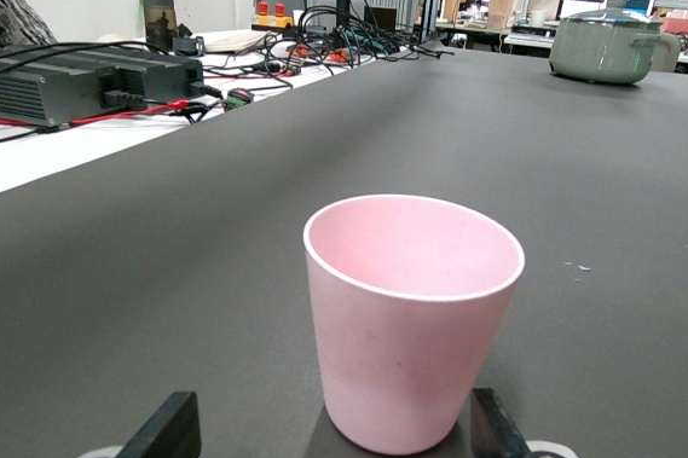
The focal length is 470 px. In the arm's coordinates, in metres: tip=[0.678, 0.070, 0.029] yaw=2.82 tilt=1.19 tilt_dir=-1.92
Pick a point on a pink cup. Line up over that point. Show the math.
Pink cup: at (415, 274)
Going straight down, the gripper lands at: (337, 421)
Gap right in the image ~ 0.031 m
Gap up in the image ~ 0.057 m
Image right, in the arm's axes = (cos(yaw), sin(yaw)) = (cos(2.82), sin(2.82)) = (-0.949, 0.316)
Image up, in the arm's axes = (-sin(yaw), cos(yaw)) = (-0.316, -0.949)
Move = gap right * image right + gap up * image up = 0.031 * (-0.949, 0.316) + 0.057 * (-0.316, -0.949) = (-0.047, -0.044) m
Target = tip + move = (0.678, 0.070) + (-0.047, -0.044) = (0.631, 0.026) m
Length of the move = sqrt((-0.047)**2 + (-0.044)**2) = 0.064 m
Lined up before moving (within 0.02 m)? 0.064 >= 0.02, so no
